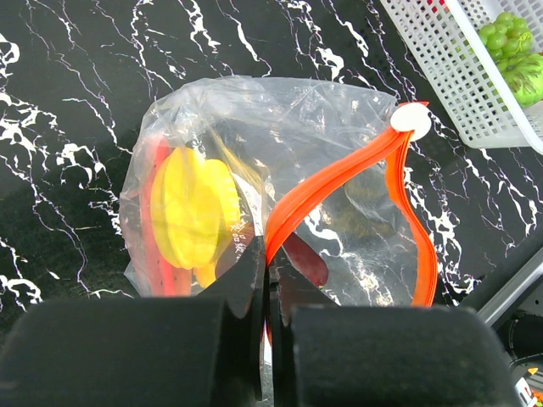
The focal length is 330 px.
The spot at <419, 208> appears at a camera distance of 42.1 cm.
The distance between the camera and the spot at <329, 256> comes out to 37.8 cm.
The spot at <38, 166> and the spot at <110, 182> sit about 6.4 cm from each other.
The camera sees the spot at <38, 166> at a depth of 30.8 cm.
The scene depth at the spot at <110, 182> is 32.4 cm.
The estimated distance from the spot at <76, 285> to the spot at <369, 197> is 32.2 cm.
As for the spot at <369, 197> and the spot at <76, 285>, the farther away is the spot at <369, 197>.
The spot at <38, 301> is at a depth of 29.3 cm.
